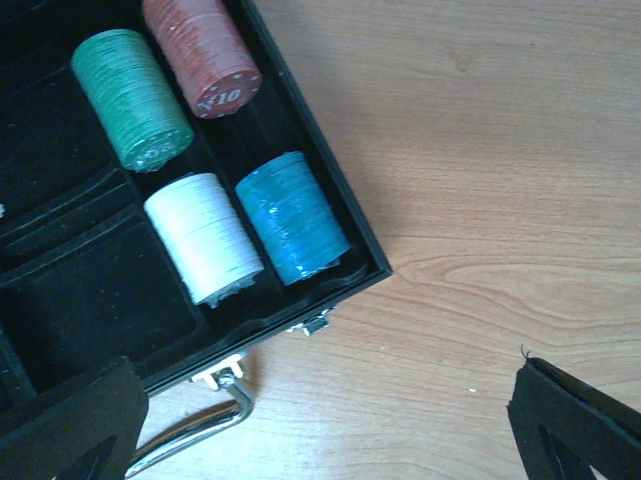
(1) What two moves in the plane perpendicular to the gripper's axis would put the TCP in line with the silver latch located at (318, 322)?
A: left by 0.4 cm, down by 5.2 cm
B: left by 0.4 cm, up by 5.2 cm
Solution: A
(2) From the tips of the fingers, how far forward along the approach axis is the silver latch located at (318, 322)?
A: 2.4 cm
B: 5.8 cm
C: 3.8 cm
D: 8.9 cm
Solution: D
